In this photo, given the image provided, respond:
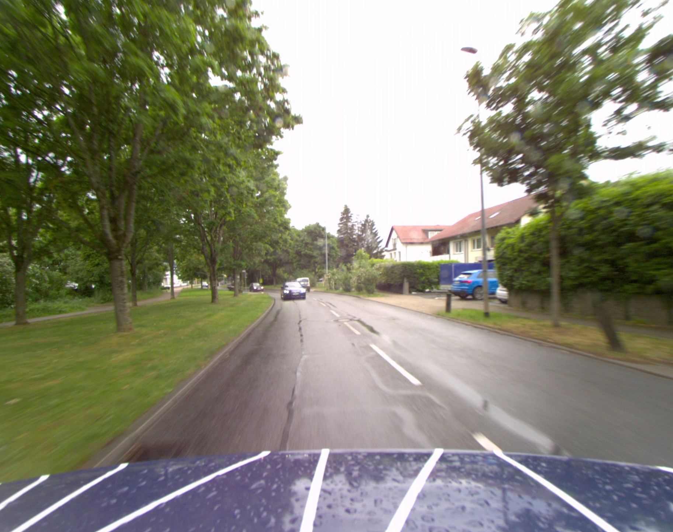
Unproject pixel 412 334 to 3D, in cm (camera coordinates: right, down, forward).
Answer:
(210, 188, 925)

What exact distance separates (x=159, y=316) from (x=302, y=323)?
6.73 m

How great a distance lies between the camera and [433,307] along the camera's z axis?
15602 mm

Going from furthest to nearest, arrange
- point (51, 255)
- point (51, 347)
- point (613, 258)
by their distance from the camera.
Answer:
point (51, 255)
point (613, 258)
point (51, 347)

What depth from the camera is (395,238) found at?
62.2 metres

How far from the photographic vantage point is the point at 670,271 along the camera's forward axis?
25.7 ft

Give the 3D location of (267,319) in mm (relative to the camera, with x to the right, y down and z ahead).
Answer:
(-2956, 2303, 14164)

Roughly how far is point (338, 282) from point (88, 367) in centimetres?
3033

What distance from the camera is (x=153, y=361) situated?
6.63m

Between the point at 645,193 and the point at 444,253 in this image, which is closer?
the point at 645,193

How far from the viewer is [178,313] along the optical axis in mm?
15501

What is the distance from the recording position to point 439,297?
21.8 m

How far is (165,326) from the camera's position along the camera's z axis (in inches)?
453

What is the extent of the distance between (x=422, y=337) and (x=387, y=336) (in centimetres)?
97

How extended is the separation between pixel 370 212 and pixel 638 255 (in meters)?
62.9

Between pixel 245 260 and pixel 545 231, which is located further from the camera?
pixel 245 260

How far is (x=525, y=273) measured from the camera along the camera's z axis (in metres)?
12.6

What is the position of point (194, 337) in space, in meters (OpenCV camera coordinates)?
(-4.08, 2.07, 9.46)

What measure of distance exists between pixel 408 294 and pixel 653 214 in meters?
17.8

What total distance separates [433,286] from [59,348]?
2396 cm

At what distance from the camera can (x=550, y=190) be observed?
299 inches

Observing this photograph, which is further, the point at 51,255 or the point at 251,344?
the point at 51,255

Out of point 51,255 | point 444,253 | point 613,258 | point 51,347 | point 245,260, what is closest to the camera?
point 51,347
